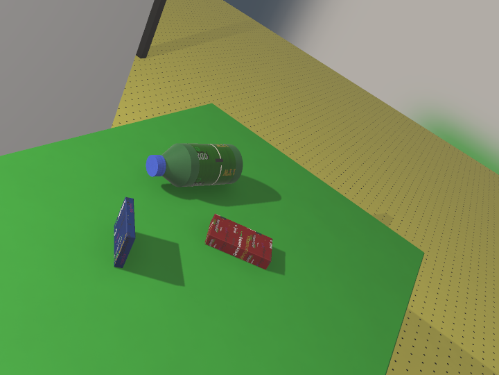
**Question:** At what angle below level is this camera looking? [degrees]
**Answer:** 29

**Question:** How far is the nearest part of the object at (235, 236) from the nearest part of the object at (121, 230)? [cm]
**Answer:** 11

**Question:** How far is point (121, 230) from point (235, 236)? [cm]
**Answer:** 16

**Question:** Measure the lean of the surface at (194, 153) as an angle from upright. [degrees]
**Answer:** 69

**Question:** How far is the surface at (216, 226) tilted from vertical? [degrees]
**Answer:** 89

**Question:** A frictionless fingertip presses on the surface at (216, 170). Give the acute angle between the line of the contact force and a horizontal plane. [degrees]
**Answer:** 22

